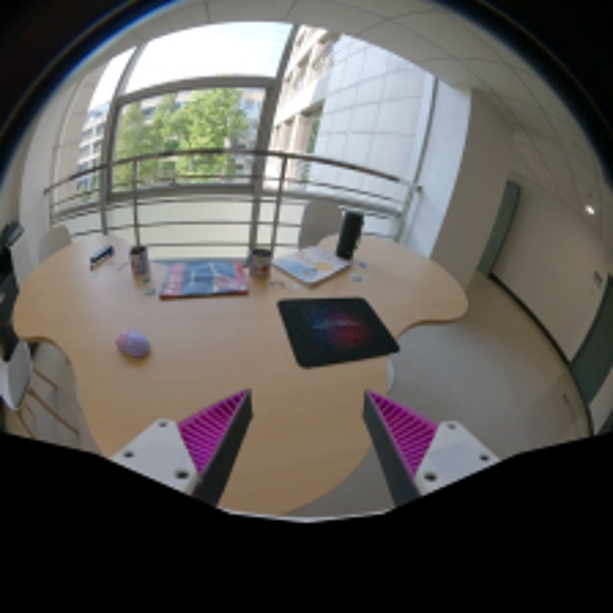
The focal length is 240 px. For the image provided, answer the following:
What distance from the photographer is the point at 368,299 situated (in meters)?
0.806

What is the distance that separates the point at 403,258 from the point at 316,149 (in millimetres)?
1581

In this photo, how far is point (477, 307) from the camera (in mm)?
2692

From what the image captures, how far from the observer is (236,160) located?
5.431 feet

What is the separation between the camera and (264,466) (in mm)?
327

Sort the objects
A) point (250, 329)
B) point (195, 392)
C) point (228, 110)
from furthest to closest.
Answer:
point (228, 110) → point (250, 329) → point (195, 392)

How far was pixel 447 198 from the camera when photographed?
1.747 metres

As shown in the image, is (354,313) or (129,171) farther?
(129,171)

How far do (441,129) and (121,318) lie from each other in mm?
2761

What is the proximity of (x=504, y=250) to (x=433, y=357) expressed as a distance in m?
3.798

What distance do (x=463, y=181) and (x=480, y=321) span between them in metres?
1.707

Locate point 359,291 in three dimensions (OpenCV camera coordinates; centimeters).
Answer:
(18.8, -5.1, 83.9)

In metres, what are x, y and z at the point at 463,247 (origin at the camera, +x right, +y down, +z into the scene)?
(1.673, -0.619, 2.099)

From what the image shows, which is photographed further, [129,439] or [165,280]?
[165,280]

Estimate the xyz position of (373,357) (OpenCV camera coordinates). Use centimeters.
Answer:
(16.9, 13.0, 58.4)

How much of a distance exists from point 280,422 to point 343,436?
12.1 cm

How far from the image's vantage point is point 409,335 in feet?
6.441

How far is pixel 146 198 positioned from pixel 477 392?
10.681 ft

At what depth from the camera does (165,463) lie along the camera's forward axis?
6.5 centimetres

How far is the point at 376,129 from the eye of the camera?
2376 millimetres

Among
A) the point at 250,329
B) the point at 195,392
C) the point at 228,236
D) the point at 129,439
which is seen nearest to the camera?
the point at 129,439

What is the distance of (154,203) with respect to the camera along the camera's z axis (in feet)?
5.225

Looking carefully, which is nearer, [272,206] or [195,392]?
[195,392]
